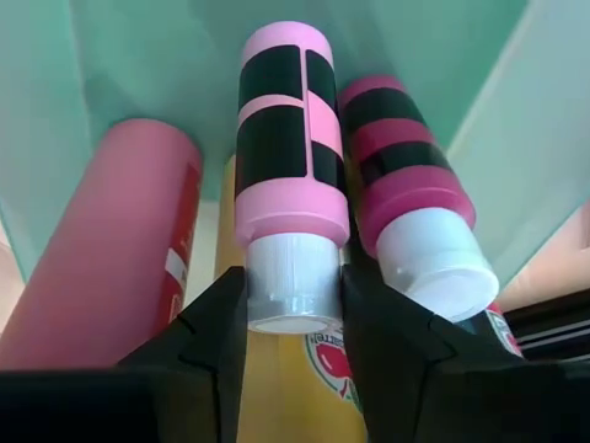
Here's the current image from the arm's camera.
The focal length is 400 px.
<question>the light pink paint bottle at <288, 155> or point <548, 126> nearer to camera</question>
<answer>The light pink paint bottle at <288, 155>.</answer>
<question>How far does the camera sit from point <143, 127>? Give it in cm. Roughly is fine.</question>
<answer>17 cm.</answer>
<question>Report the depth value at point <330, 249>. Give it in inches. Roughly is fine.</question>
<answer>4 in.</answer>
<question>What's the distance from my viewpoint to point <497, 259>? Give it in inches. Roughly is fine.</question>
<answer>10 in.</answer>
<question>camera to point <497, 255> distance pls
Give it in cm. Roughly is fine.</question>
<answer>26 cm.</answer>
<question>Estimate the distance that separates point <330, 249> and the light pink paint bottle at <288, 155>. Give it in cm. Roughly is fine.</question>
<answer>3 cm.</answer>
